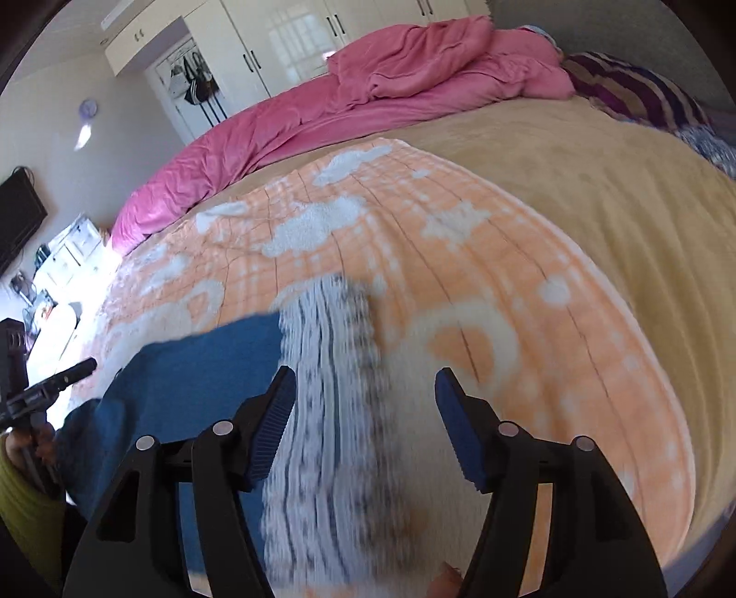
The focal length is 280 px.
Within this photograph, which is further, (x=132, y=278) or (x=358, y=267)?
(x=132, y=278)

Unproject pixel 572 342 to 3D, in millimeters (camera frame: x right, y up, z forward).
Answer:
(124, -23, 135)

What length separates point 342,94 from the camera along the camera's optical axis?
0.585 m

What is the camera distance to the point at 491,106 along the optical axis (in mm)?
523

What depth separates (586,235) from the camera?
18.5cm

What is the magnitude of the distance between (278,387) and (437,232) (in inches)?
8.01

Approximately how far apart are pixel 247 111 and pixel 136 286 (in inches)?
24.64

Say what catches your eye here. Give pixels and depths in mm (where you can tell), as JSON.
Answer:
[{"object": "tan sheet", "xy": [598, 183]}, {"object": "pants", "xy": [192, 372], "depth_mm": 220}, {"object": "lace hem", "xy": [336, 368]}]

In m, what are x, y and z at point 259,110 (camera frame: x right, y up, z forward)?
(-0.323, 0.589, 0.673)

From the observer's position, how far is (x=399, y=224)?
27.5cm

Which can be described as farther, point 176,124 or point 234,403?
point 176,124

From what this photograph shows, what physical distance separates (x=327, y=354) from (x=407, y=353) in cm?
5.1

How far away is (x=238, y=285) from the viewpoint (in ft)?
1.036

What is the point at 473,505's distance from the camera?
10.3cm

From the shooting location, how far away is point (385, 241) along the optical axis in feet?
0.857

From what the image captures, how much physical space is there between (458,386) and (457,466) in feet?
0.192

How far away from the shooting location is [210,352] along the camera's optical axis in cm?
23.1

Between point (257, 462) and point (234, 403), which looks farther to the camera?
point (234, 403)
